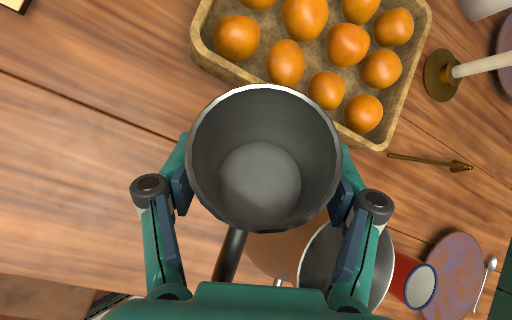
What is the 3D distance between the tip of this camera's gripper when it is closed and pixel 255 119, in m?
0.028

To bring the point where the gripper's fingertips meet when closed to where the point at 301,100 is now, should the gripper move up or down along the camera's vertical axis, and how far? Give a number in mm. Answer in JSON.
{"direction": "up", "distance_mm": 30}

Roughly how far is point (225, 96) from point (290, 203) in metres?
0.092

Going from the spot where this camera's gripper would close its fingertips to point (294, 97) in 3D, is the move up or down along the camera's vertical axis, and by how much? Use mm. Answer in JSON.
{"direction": "up", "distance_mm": 32}

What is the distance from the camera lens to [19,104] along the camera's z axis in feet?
0.865

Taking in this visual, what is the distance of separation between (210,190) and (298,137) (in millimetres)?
63

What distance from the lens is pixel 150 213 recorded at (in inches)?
3.62

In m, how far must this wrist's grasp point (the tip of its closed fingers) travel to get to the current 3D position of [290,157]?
0.049

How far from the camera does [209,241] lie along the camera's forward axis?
1.141ft

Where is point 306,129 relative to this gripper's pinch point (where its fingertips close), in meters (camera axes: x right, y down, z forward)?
(0.025, -0.018, -0.003)

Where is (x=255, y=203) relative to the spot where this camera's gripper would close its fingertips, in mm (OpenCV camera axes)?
(-4, 30, 33)

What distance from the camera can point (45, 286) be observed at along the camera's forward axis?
0.533 m

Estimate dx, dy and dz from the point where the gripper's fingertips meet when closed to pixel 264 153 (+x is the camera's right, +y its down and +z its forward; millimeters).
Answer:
(3, -6, 43)

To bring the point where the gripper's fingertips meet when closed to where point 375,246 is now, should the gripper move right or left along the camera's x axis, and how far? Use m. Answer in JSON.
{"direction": "right", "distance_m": 0.042}

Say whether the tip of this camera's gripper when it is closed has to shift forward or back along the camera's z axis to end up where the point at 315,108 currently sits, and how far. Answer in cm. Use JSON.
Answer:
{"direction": "back", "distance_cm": 2.3}

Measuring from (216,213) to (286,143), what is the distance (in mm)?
87

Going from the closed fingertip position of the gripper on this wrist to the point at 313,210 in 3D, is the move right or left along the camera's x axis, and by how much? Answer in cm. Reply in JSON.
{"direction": "right", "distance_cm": 2.1}

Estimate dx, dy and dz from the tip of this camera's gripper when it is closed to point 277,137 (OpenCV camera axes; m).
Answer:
(0.012, -0.017, 0.031)

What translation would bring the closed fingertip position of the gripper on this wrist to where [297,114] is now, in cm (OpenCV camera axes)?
(1.9, -2.6, -0.8)

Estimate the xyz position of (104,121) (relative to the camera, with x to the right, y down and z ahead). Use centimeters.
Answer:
(-18.9, -4.8, 29.3)
